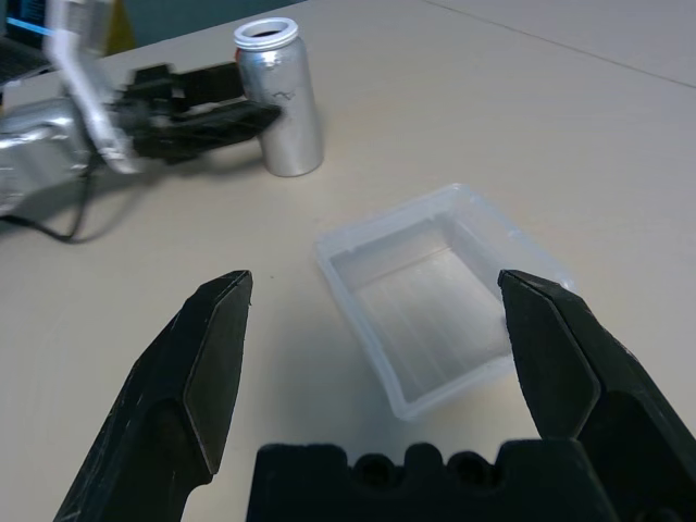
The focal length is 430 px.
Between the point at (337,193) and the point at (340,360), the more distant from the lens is the point at (337,193).
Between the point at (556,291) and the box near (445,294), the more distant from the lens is the box near (445,294).
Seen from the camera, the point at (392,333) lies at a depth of 24.9 cm.
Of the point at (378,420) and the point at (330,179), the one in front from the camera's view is the point at (378,420).
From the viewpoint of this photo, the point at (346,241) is 28.5 cm away.
